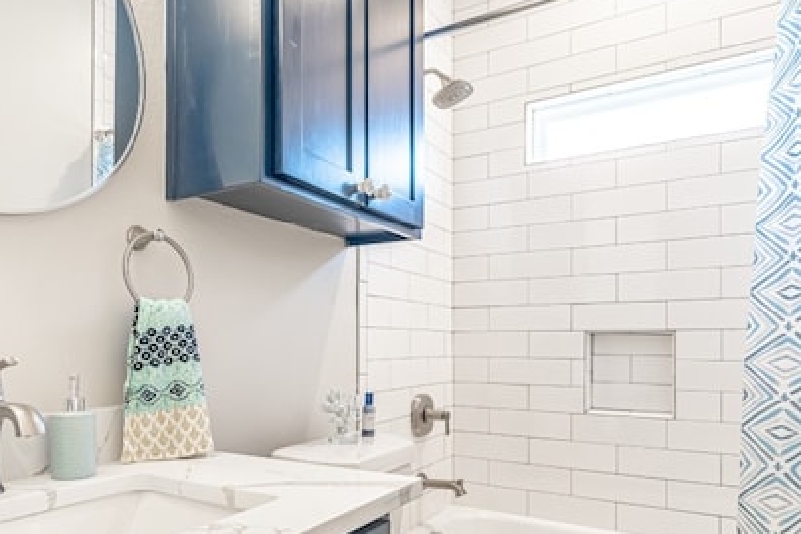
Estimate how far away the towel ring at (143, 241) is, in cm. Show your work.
Opposite edges: (138, 225), (138, 301)
Physical size ≈ 14.7 cm
Size in the image = 301 − 225 = 76 px
Focal length ≈ 580 px
Depth = focal length × physical size ÷ size in the image = 580 × 14.7 ÷ 76 = 112.2 cm
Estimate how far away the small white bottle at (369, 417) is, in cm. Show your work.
Opposite edges: (369, 390), (367, 438)
Physical size ≈ 13.5 cm
Size in the image = √((369 − 367)² + (438 − 390)²) = 48 px
Depth = focal length × physical size ÷ size in the image = 580 × 13.5 ÷ 48 = 163.1 cm
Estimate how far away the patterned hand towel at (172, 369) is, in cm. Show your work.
Opposite edges: (167, 298), (166, 459)
Physical size ≈ 29.5 cm
Size in the image = √((167 − 166)² + (459 − 298)²) = 161 px
Depth = focal length × physical size ÷ size in the image = 580 × 29.5 ÷ 161 = 106.3 cm
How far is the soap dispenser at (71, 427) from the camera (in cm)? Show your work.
Opposite edges: (71, 374), (80, 479)
Physical size ≈ 16.5 cm
Size in the image = √((80 − 71)² + (479 − 374)²) = 105 px
Depth = focal length × physical size ÷ size in the image = 580 × 16.5 ÷ 105 = 91.1 cm
